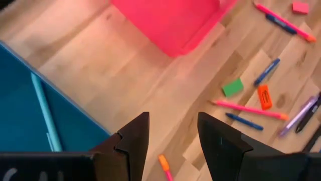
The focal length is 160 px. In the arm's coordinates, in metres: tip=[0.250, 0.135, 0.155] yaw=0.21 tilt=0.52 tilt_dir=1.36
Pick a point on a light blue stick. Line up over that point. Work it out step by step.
Light blue stick: pixel (46, 116)
Where the gripper would land: (144, 115)
Offset right in the image ≈ -0.144 m
Offset up in the image ≈ 0.000 m
Image right, in the arm's axes = (cos(yaw), sin(yaw)) = (cos(0.21), sin(0.21)) = (0.978, 0.208)
Image up, in the arm's axes = (-sin(yaw), cos(yaw)) = (-0.208, 0.978)
Move = offset right · image right + offset up · image up = -0.144 · (0.978, 0.208) + 0.000 · (-0.208, 0.978) = (-0.141, -0.030) m
Goal = tip + move = (0.250, 0.135) + (-0.141, -0.030) = (0.109, 0.105) m
Distance to move = √((-0.141)² + (-0.030)²) = 0.144 m
Already lined up (within 0.02 m)? 0.144 ≥ 0.02, so no
